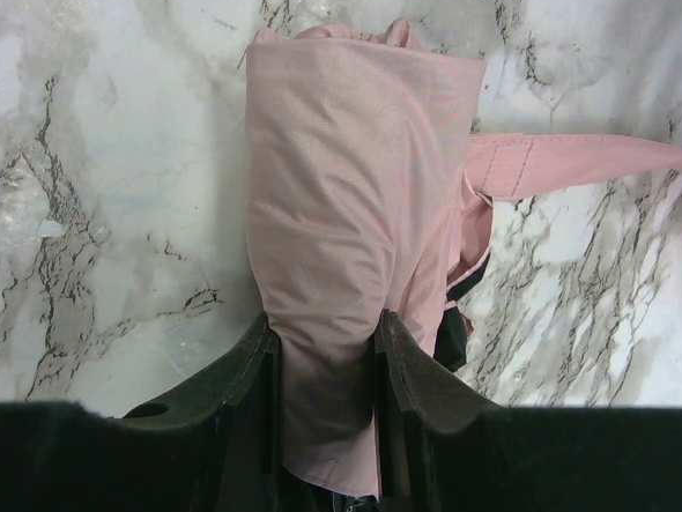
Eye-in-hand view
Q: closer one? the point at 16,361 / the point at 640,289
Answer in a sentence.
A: In the comparison between the point at 16,361 and the point at 640,289, the closer to the camera is the point at 16,361.
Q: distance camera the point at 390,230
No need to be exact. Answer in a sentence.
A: The point at 390,230 appears at a camera distance of 5 inches.
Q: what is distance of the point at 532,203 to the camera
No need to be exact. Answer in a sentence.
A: Seen from the camera, the point at 532,203 lies at a depth of 8 inches.
